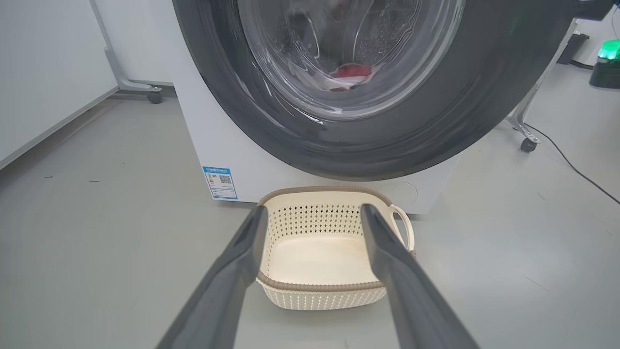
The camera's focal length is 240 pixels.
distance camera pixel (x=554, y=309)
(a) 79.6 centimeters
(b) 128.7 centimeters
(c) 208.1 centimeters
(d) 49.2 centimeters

(d) 49.2 centimeters

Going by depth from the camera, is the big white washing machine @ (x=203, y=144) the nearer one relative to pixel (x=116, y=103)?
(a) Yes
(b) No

(a) Yes

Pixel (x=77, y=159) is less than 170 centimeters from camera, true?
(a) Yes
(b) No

(a) Yes

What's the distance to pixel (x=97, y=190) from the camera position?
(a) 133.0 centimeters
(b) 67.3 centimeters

(b) 67.3 centimeters

